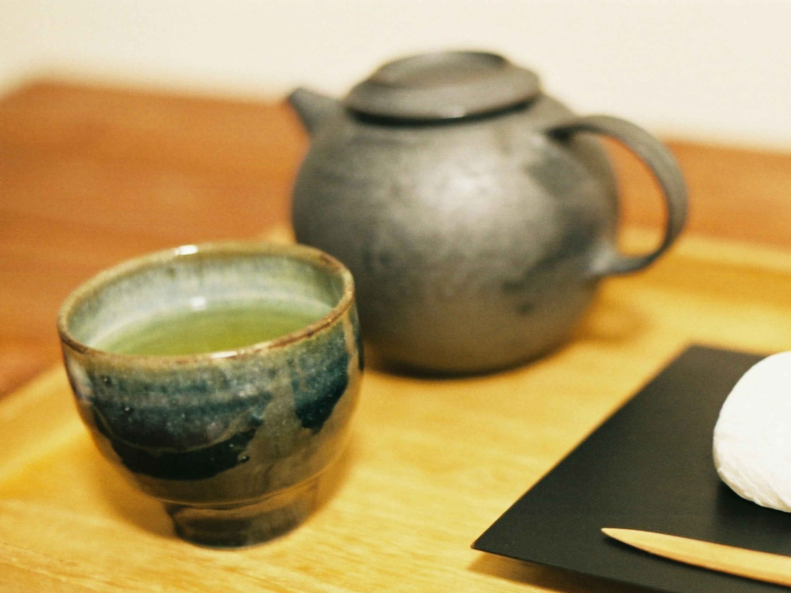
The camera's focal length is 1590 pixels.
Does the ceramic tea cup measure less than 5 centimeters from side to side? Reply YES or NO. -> NO
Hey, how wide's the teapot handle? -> The teapot handle: about 5.3 centimeters.
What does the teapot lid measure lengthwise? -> Best guess, 7.2 centimeters.
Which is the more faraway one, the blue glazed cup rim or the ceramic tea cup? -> Probably the blue glazed cup rim.
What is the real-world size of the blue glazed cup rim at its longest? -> 10.0 centimeters, roughly.
